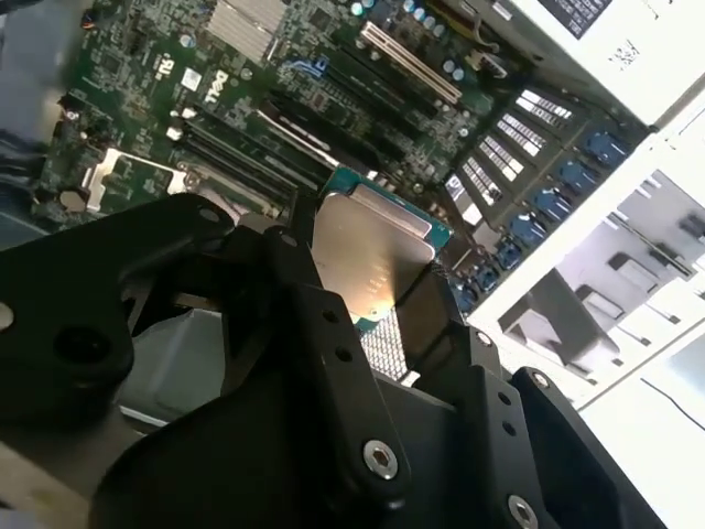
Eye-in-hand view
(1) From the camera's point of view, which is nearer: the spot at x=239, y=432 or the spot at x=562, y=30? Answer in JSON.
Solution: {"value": "spot at x=239, y=432"}
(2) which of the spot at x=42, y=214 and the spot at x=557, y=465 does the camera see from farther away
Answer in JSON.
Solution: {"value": "spot at x=42, y=214"}
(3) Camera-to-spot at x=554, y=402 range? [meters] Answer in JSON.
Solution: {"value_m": 0.104}
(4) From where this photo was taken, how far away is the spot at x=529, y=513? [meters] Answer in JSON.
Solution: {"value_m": 0.065}
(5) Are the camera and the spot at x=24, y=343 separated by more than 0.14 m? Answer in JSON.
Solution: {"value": false}
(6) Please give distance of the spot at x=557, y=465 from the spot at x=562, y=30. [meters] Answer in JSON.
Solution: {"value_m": 0.175}
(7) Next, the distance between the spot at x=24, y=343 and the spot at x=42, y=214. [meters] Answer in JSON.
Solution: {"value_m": 0.404}
